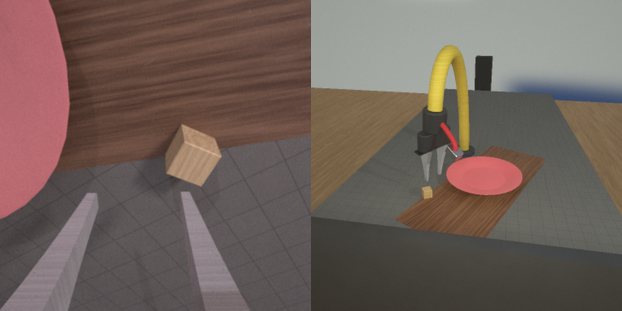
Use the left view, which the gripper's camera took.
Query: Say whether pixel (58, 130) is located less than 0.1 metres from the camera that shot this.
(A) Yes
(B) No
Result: B
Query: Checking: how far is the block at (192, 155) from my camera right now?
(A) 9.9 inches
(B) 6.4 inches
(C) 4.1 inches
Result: B
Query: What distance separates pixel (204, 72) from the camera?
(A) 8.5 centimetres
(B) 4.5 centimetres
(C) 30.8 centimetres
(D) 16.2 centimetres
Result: D
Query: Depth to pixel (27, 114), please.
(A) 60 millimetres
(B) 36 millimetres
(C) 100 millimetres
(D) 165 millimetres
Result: D
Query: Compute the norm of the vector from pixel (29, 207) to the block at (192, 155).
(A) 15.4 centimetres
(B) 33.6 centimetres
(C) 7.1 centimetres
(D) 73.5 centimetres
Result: A
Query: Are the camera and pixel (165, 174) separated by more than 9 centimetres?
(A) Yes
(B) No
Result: A
